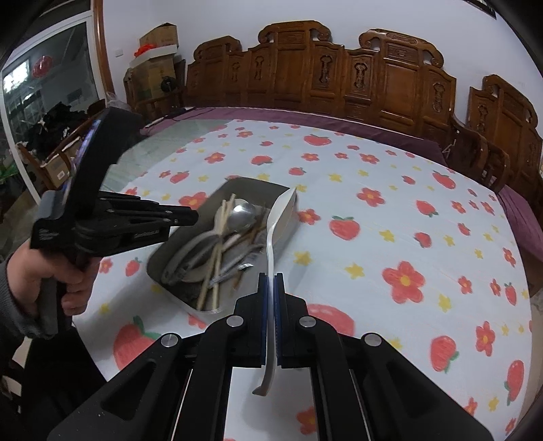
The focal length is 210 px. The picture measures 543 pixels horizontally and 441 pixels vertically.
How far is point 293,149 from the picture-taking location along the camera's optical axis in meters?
0.514

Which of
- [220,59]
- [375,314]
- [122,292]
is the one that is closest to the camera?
[375,314]

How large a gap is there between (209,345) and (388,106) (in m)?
1.321

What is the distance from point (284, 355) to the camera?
66 mm

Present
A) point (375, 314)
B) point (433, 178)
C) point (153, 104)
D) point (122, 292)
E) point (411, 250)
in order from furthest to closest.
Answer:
1. point (153, 104)
2. point (433, 178)
3. point (411, 250)
4. point (122, 292)
5. point (375, 314)

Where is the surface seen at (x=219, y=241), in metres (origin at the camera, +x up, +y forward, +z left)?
(-0.018, 0.288, 0.071)

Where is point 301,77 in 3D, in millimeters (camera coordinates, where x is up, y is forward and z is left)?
(975, 1076, -199)

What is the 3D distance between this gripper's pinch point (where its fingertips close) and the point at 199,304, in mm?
146

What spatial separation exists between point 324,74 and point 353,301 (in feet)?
4.299

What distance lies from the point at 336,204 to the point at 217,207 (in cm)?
20.2

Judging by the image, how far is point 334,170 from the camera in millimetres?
434

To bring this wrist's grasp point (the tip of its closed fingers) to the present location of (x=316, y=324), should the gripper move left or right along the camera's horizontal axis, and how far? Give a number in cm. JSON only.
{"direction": "right", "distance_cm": 1.8}

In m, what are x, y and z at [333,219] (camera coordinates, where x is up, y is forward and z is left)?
(0.015, 0.326, -0.101)

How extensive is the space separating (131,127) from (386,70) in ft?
4.348

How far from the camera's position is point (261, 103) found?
4.271 ft

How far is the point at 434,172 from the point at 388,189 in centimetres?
23.1

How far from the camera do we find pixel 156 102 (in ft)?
4.466

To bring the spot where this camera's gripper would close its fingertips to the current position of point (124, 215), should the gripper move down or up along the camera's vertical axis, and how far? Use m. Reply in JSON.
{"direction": "up", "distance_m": 0.047}

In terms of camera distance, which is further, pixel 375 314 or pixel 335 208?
pixel 335 208

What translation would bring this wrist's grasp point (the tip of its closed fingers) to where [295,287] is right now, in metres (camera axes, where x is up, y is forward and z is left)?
(-0.036, 0.120, -0.029)

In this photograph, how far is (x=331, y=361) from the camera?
0.056 metres

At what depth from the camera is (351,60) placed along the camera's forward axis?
87.1 centimetres

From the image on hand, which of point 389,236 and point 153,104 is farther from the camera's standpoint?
point 153,104

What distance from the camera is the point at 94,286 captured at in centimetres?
25.1

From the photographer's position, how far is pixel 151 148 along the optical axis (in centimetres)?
65.9

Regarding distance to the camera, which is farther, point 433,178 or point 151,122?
point 151,122

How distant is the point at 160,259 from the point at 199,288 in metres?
0.063
